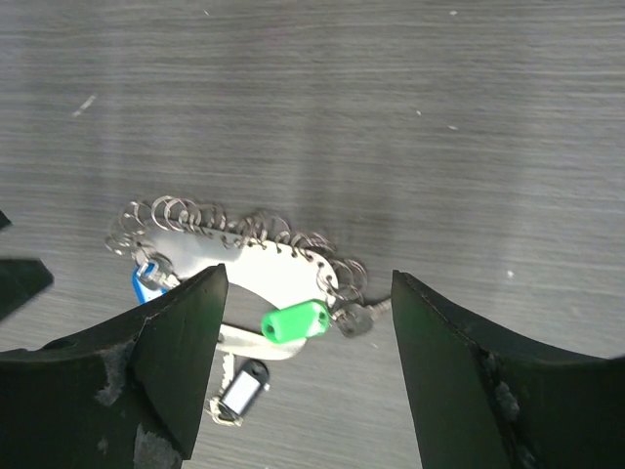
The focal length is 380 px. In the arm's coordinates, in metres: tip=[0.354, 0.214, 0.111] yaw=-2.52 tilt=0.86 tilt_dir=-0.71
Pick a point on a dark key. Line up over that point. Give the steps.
Dark key: at (245, 388)
Spot straight below the gripper: (349, 255)
Error right in the picture ~ -0.071 m
Error up in the picture ~ -0.093 m
Picture right, in the arm's axes = (cos(yaw), sin(yaw)) = (cos(-2.52), sin(-2.52)) = (-0.813, -0.582)
Picture up, in the arm's axes = (-sin(yaw), cos(yaw)) = (0.582, -0.813)
Move = error right * picture right + error up * picture up = -0.071 * (-0.813, -0.582) + (-0.093) * (0.582, -0.813) = (0.004, 0.117) m
New position = tip + move = (0.354, 0.214) + (0.004, 0.117) = (0.358, 0.331) m
Length of the move = sqrt(0.004**2 + 0.117**2) = 0.117 m
Lined up already (within 0.02 m)? 0.117 >= 0.02, so no
